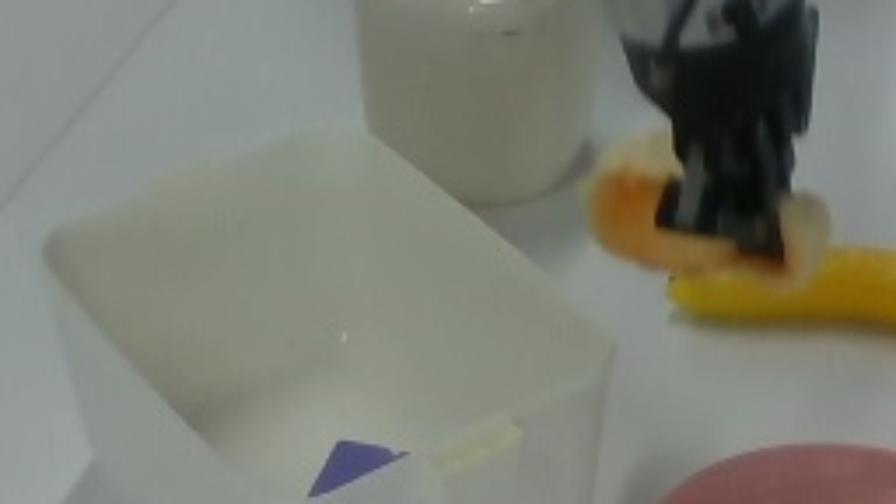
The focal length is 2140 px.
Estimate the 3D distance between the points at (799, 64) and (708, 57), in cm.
4.8
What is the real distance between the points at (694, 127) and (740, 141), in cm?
3.2
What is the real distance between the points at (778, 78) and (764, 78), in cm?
0.8
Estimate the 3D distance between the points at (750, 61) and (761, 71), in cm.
0.8
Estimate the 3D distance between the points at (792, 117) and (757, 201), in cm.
3.9
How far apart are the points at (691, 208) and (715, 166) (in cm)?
2.0
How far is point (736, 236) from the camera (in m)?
0.896
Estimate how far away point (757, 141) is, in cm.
88.0
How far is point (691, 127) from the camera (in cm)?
86.0
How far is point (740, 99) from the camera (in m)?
0.842
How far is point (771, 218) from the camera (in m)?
0.930
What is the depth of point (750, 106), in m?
0.846
